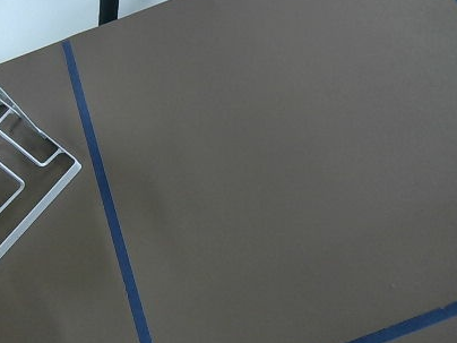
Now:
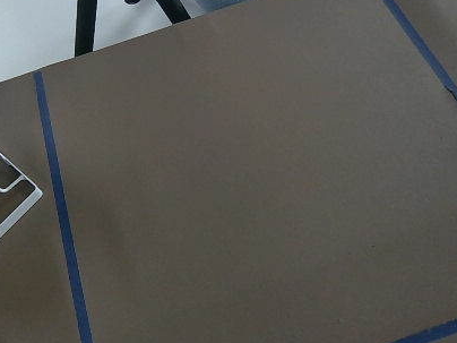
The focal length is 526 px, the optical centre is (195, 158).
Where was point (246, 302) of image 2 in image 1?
[296, 270]
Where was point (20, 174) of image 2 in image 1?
[58, 148]
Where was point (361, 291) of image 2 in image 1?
[412, 255]
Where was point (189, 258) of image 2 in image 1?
[235, 227]
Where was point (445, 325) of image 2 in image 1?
out of view
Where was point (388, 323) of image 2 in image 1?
[441, 286]
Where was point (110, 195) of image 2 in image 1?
[150, 166]
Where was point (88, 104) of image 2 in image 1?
[121, 73]
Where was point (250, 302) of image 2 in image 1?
[300, 270]
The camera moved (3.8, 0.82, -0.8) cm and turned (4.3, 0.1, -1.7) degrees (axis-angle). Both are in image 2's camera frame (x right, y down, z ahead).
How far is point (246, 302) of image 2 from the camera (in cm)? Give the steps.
In image 1: (296, 270)
Lens distortion: small
With the camera's turn undone = (296, 270) rotated by (-4.3, -0.1, 1.7) degrees = (293, 315)
Shift in x = 293 − 246 = 47 px
Pixels from centre = 293 − 195 = 98 px
Depth = (focal length × move right − pixels from centre × move ahead) ÷ shift = (526 × 3.8 − 98 × (-0.8)) ÷ 47 = (1998.8 − (-78.4)) ÷ 47 = 2077.2 ÷ 47 = 44.2 cm
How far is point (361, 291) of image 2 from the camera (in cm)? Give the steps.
In image 1: (412, 255)
Lens distortion: small
With the camera's turn undone = (412, 255) rotated by (-4.3, -0.1, 1.7) degrees = (411, 303)
Shift in x = 411 − 361 = 50 px
Pixels from centre = 411 − 195 = 216 px
Depth = (focal length × move right − pixels from centre × move ahead) ÷ shift = (526 × 3.8 − 216 × (-0.8)) ÷ 50 = (1998.8 − (-172.8)) ÷ 50 = 2171.6 ÷ 50 = 43.4 cm
